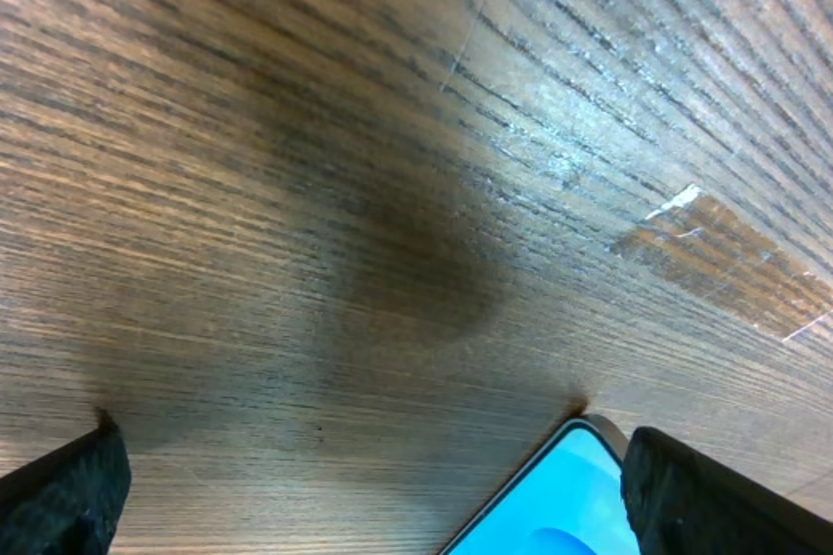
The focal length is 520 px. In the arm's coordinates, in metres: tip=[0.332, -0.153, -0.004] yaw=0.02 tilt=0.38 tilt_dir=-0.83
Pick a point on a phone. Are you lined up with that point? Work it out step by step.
Phone: pixel (557, 512)
Going straight down, the gripper lands at: (359, 389)
Gap right in the image ~ 0.050 m
Gap up in the image ~ -0.053 m
Image right, in the arm's axes = (cos(yaw), sin(yaw)) = (cos(0.02), sin(0.02)) = (1.000, 0.020)
Image up, in the arm's axes = (-sin(yaw), cos(yaw)) = (-0.020, 1.000)
Move = gap right * image right + gap up * image up = 0.050 * (1.000, 0.020) + (-0.053) * (-0.020, 1.000) = (0.051, -0.052) m
Target = tip + move = (0.332, -0.153) + (0.051, -0.052) = (0.383, -0.205) m
Length of the move = sqrt(0.051**2 + (-0.052)**2) = 0.073 m
Lined up (within 0.02 m)? 0.073 >= 0.02, so no
